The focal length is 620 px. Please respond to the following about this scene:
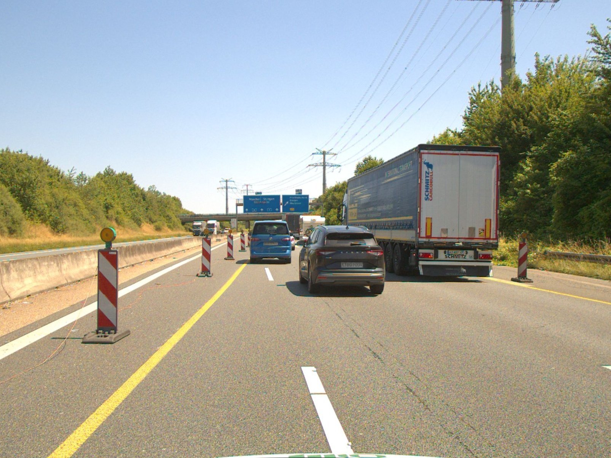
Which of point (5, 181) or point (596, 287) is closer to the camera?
point (596, 287)

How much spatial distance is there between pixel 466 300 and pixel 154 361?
8189 mm

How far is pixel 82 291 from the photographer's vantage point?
48.2 ft

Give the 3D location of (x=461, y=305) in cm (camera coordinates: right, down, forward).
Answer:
(318, 149, 1255)

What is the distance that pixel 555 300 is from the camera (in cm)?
1377

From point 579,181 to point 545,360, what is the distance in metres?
24.6

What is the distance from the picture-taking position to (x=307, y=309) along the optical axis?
11.7 metres

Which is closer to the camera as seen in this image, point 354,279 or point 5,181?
point 354,279

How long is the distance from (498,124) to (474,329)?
39.7 metres

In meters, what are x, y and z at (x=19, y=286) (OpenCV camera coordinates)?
(-6.24, 1.20, 13.44)

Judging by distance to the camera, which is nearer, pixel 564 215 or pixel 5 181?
pixel 564 215

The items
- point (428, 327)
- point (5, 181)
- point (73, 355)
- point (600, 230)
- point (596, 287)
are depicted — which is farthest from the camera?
point (5, 181)

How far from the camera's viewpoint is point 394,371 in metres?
6.72

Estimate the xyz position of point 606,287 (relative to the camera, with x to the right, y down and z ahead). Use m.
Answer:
(8.38, 1.56, 17.20)

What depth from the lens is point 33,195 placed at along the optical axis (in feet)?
256

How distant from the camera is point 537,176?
3606 cm

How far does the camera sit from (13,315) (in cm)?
1080

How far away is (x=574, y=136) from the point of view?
34.8 m

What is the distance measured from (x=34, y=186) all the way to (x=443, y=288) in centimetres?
7381

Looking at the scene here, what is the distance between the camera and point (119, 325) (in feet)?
28.4

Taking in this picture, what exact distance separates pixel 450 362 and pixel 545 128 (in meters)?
38.3

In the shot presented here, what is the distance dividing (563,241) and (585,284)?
9.24 meters

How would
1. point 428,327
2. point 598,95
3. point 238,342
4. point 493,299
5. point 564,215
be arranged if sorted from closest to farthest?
point 238,342
point 428,327
point 493,299
point 564,215
point 598,95
